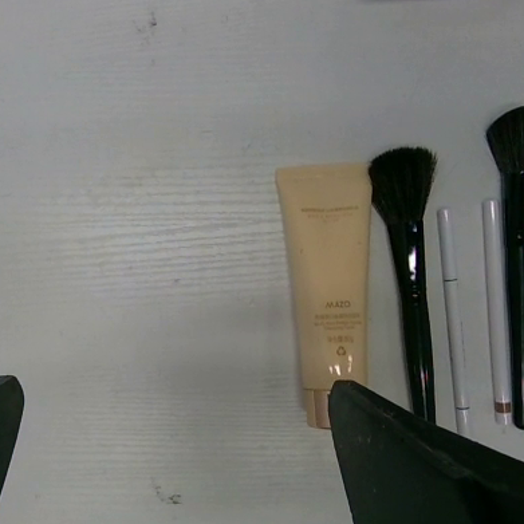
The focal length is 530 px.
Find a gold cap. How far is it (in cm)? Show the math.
Pixel: (314, 397)
Edges: (316, 390), (317, 426)
Span in pixels = √((317 - 316)² + (426 - 390)²) = 36 px
Physical span ≈ 2.0 cm
Distance = focal length × physical span / span in pixels = 530 × 2.0 / 36 = 29.4 cm
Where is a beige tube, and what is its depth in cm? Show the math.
Pixel: (323, 199)
Edges: (293, 299), (367, 290)
Span in pixels = √((367 - 293)² + (299 - 290)²) = 75 px
Physical span ≈ 3.9 cm
Distance = focal length × physical span / span in pixels = 530 × 3.9 / 75 = 27.6 cm
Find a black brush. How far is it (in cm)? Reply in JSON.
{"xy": [401, 172], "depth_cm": 27.8}
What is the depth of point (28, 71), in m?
0.296
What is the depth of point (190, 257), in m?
0.300
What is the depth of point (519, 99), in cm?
28.4
